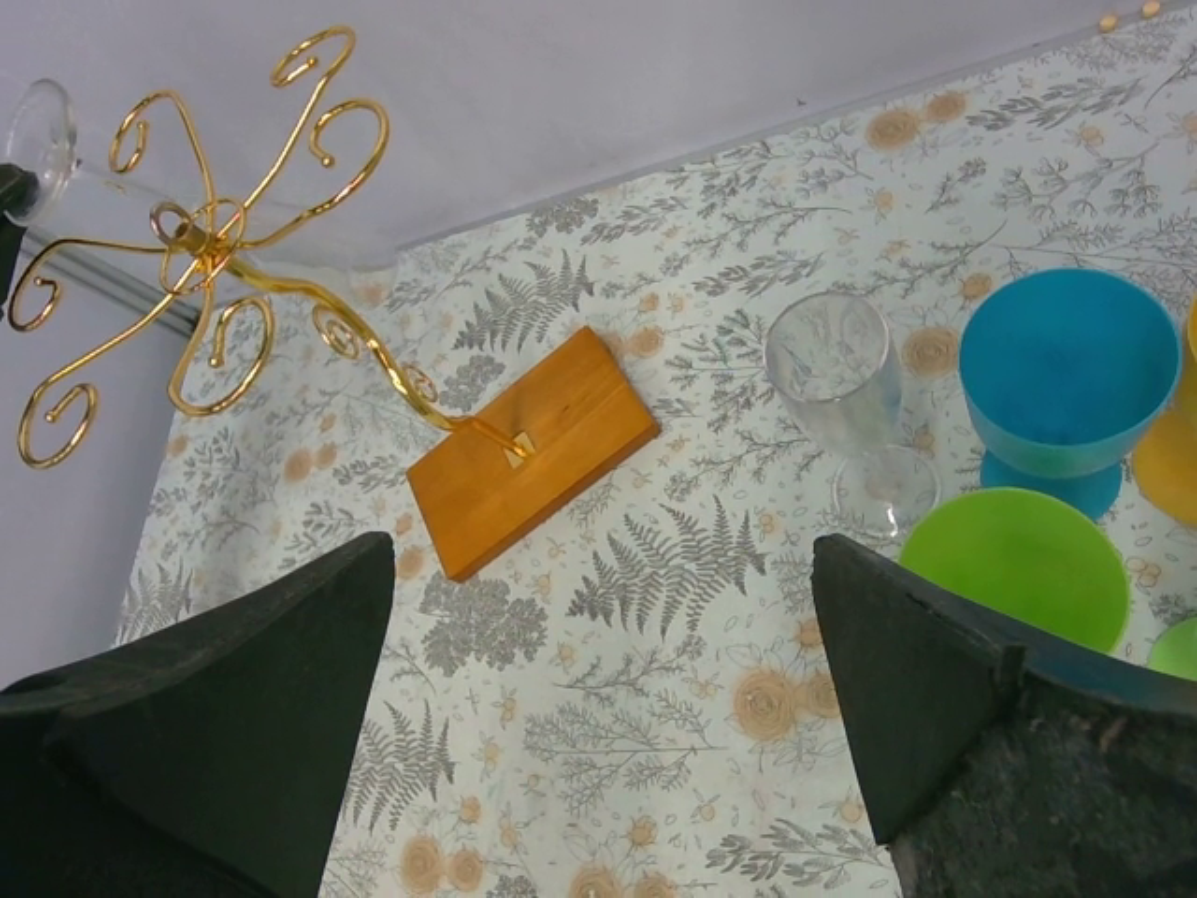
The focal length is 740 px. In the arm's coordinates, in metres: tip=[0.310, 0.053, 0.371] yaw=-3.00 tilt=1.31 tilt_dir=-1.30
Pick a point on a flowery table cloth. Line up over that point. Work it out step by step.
Flowery table cloth: pixel (591, 728)
Going straight down, the gripper lands at: (874, 698)
Error right in the picture ~ -0.196 m
Error up in the picture ~ -0.013 m
Picture right, in the arm's axes = (cos(yaw), sin(yaw)) = (cos(-3.00), sin(-3.00)) = (-0.990, -0.141)
Picture up, in the arm's axes = (-sin(yaw), cos(yaw)) = (0.141, -0.990)
Move = error right * picture right + error up * picture up = -0.196 * (-0.990, -0.141) + (-0.013) * (0.141, -0.990) = (0.192, 0.041) m
Goal = tip + move = (0.310, 0.053) + (0.192, 0.041) = (0.502, 0.094) m
Length of the move = sqrt(0.192**2 + 0.041**2) = 0.196 m
Already lined up (within 0.02 m)? 0.196 >= 0.02, so no
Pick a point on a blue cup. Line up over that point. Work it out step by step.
Blue cup: pixel (1070, 354)
Going straight down, the gripper lands at: (874, 698)
Error right in the picture ~ 0.131 m
Error up in the picture ~ 0.149 m
Picture right, in the arm's axes = (cos(yaw), sin(yaw)) = (cos(-3.00), sin(-3.00)) = (-0.990, -0.141)
Picture up, in the arm's axes = (-sin(yaw), cos(yaw)) = (0.141, -0.990)
Move = error right * picture right + error up * picture up = 0.131 * (-0.990, -0.141) + 0.149 * (0.141, -0.990) = (-0.109, -0.166) m
Goal = tip + move = (0.310, 0.053) + (-0.109, -0.166) = (0.201, -0.113) m
Length of the move = sqrt((-0.109)**2 + (-0.166)**2) = 0.199 m
Already lined up (within 0.02 m)? 0.199 >= 0.02, so no
